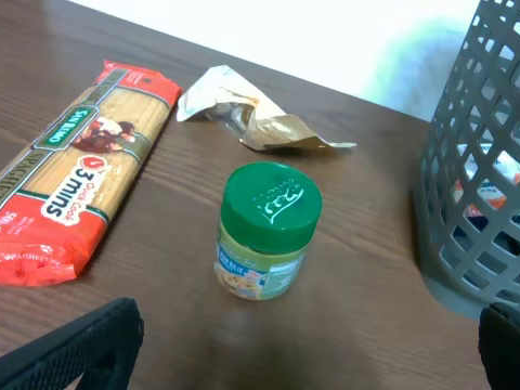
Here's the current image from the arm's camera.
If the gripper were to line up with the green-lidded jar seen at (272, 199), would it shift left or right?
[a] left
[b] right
[a] left
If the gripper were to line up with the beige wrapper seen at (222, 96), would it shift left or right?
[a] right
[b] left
[b] left
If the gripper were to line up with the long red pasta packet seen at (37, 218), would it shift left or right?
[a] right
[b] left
[b] left
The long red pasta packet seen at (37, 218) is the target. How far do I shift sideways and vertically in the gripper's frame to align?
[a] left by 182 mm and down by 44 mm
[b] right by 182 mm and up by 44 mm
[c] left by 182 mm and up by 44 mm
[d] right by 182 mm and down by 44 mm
[a] left by 182 mm and down by 44 mm
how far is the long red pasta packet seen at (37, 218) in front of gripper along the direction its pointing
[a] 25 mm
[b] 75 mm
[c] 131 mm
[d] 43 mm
[c] 131 mm
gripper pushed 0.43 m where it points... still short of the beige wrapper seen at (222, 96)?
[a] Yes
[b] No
[b] No
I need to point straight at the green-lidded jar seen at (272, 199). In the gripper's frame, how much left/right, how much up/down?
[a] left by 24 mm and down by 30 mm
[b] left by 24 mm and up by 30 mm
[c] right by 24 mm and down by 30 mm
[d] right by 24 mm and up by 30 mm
[a] left by 24 mm and down by 30 mm
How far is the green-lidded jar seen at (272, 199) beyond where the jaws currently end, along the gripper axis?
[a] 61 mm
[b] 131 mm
[b] 131 mm
